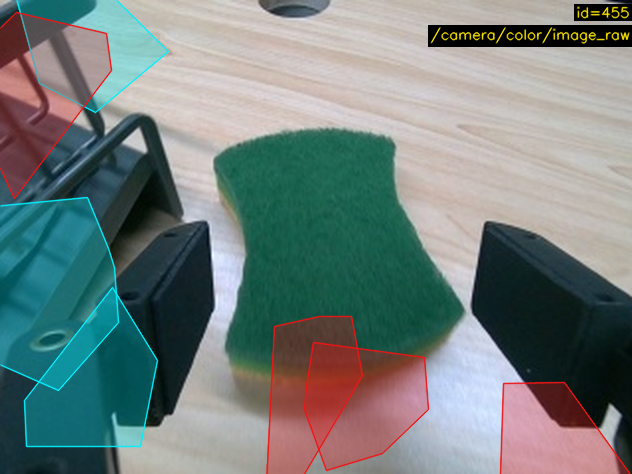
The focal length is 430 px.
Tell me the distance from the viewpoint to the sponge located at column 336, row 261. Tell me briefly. Close to 14.4 centimeters.
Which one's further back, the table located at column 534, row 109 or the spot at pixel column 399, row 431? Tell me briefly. Probably the table located at column 534, row 109.
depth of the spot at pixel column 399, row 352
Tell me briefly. Looks like 13.0 centimeters.
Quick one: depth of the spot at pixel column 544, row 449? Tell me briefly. It's about 14.1 centimeters away.
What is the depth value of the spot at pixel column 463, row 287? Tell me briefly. I'd estimate 17.5 centimeters.
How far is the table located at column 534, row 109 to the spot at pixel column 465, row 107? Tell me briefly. 3.9 centimeters
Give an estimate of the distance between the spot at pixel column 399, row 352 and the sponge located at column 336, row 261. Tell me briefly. Straight line: 3.5 centimeters.
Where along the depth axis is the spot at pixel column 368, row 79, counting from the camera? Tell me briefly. Around 24.8 centimeters.
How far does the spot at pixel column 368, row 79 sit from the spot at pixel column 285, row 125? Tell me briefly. Best guess: 6.1 centimeters.
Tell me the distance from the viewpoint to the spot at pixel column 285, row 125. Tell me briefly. That's 22.4 centimeters.
